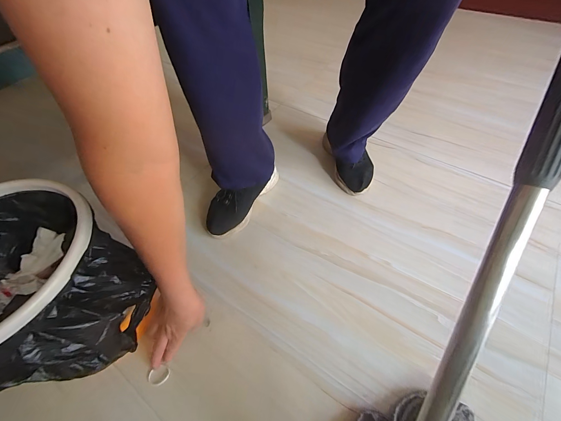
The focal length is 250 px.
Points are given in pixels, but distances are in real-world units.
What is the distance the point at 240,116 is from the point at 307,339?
1.298 ft

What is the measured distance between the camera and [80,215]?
12.09 inches

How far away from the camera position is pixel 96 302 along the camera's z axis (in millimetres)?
304

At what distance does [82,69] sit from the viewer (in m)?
0.147

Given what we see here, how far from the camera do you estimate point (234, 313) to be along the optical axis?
0.482m

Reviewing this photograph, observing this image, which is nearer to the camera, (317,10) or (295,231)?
(295,231)

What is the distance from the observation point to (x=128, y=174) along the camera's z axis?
8.24 inches

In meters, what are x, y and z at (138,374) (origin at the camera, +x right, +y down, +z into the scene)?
(-0.235, 0.270, 0.420)

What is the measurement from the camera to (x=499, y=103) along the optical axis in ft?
2.947

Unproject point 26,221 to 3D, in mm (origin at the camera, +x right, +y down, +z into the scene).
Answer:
(-371, 16, 371)

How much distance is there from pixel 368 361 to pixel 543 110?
1.339 feet

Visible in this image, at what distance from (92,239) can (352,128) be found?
18.33 inches

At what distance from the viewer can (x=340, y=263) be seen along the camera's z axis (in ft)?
1.767

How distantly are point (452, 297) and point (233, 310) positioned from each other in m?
0.407

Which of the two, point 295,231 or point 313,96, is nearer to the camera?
point 295,231

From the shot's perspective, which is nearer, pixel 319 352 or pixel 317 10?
pixel 319 352

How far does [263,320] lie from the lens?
477 millimetres

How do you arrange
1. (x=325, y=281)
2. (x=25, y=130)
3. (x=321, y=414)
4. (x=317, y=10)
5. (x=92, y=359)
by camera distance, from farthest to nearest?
(x=317, y=10), (x=25, y=130), (x=325, y=281), (x=321, y=414), (x=92, y=359)

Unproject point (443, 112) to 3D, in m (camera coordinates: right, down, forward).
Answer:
(0.667, -0.401, 1.039)

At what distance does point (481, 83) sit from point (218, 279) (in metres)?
1.178

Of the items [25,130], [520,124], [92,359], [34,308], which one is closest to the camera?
[34,308]

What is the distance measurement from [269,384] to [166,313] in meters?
0.204

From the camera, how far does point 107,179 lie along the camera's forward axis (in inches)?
8.13
